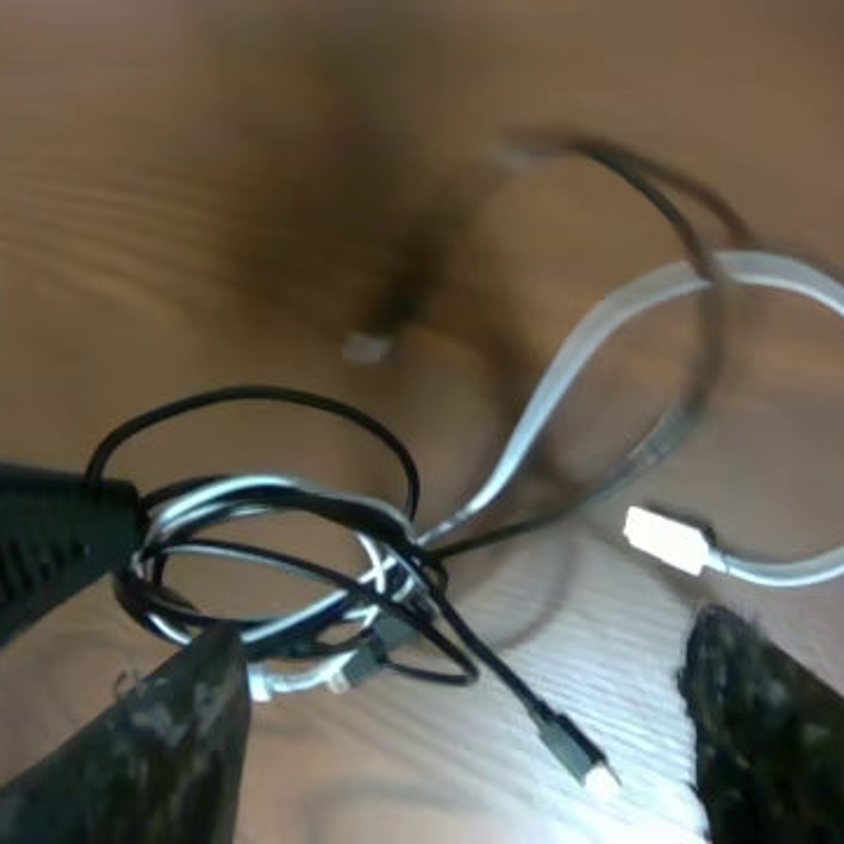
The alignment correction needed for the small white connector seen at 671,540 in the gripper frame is 7.7cm right and 7.8cm down.
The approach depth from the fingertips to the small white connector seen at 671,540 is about 15.3cm.
